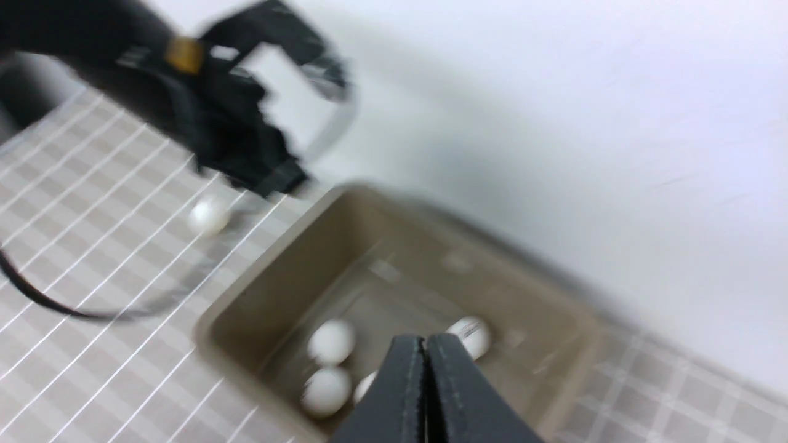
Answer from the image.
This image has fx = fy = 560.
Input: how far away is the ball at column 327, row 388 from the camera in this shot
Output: It's about 21 inches away.
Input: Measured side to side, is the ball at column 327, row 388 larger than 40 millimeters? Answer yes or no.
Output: Yes.
